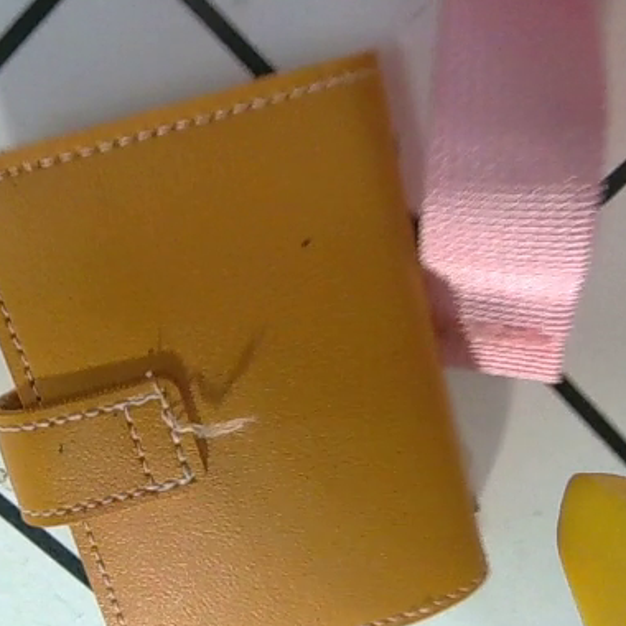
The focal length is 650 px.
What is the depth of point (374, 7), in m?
0.12
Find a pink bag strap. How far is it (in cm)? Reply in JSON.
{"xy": [519, 154], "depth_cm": 12.3}
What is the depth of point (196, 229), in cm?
10.9
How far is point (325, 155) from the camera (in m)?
0.11
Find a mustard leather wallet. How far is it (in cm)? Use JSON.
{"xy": [223, 368], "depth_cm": 11.2}
